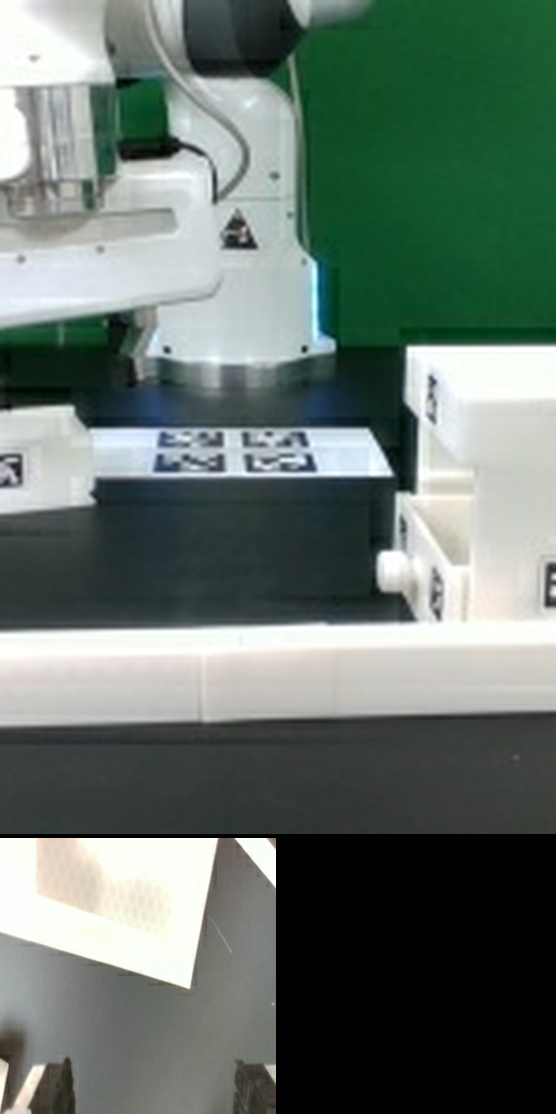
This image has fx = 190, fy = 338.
1. Less than 400mm between the lens and the point at column 103, row 1007? Yes or no?
yes
2. Is it more than 300mm from the camera to the point at column 222, row 912? Yes or no?
no
3. Figure out whether the point at column 237, row 850 or the point at column 263, row 1006 is nearer the camera.
the point at column 237, row 850
4. Straight-line distance, the point at column 222, row 912 to the point at column 205, row 1006 in millimeters? A rough figure will do.
43mm
5. Find the distance between the point at column 78, row 1008 and the camera. I need it in millimeters. A rough figure will do.
151mm
